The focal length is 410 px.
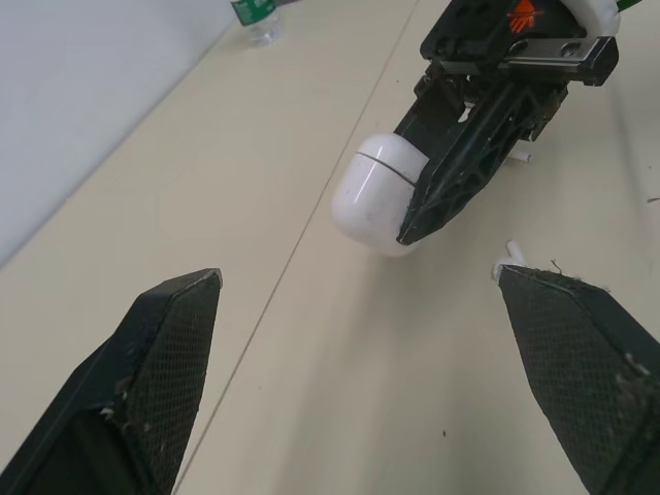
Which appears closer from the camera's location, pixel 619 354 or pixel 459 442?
pixel 619 354

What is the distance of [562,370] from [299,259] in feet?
0.781

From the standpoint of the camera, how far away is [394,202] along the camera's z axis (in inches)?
6.01

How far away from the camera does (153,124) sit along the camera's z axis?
61.4 cm

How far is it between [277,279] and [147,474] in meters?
0.235

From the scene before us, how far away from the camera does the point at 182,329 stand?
0.076 meters

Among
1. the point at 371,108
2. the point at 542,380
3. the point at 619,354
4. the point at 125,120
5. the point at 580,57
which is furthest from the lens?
the point at 125,120

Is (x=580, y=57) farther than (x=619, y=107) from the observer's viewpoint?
No

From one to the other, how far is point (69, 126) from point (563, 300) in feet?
2.119

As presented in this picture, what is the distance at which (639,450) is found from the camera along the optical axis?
5.8 centimetres

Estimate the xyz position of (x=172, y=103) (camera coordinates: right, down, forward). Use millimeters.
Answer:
(-252, -230, 643)

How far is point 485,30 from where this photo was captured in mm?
147

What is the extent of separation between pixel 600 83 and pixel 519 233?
0.426 ft

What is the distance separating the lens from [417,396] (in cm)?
20.5

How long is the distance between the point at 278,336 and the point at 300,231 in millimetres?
93

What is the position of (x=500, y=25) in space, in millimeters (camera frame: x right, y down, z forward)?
(61, -80, 143)

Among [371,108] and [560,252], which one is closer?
[560,252]

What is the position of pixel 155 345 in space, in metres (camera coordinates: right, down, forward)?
(-0.028, 0.016, 0.065)

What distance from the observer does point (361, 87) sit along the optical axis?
1.467ft

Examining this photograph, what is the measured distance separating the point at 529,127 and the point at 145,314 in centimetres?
15.2

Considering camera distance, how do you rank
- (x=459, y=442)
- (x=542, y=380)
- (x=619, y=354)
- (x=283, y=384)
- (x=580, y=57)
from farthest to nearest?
(x=283, y=384)
(x=459, y=442)
(x=580, y=57)
(x=542, y=380)
(x=619, y=354)

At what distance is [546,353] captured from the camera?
8.1cm

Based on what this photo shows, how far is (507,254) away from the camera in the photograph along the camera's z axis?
24.1 centimetres
